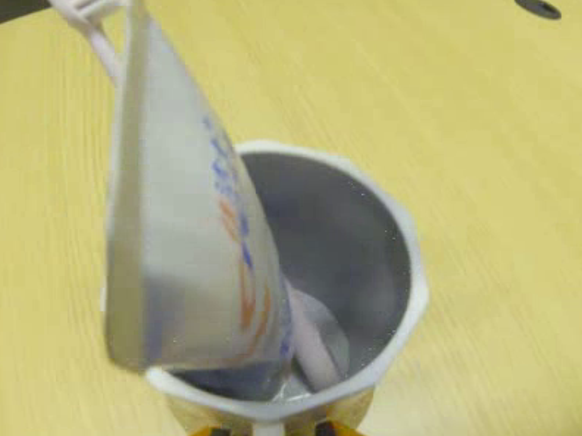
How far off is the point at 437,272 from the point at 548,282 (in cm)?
7.0

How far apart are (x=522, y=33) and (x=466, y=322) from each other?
1.136 ft

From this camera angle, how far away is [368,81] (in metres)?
0.327

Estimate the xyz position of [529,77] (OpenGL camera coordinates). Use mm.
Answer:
(204, 138, -348)

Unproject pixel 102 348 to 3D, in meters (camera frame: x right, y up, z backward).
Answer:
(-0.090, -0.071, -0.204)

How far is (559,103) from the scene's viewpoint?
33.0 cm

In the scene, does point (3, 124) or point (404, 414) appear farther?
point (3, 124)

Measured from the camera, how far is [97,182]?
0.266 metres

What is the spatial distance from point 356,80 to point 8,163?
0.832 feet

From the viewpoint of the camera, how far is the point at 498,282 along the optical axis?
236 millimetres

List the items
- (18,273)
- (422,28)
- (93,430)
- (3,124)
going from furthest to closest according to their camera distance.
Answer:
(422,28) > (3,124) > (18,273) > (93,430)

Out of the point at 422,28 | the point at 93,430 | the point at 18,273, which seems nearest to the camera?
the point at 93,430

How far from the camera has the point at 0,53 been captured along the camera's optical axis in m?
0.356

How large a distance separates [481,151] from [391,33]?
0.155 m

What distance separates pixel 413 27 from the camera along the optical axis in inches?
14.87

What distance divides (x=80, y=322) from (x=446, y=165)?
0.772 feet

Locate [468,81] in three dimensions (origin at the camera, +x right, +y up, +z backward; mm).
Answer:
(139, 122, -336)

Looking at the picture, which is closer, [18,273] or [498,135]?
[18,273]

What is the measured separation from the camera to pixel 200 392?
107mm

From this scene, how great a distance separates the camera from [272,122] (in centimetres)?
29.7

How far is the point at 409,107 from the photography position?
0.312 m

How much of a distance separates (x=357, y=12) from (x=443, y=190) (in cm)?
22.7

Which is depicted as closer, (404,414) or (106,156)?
(404,414)
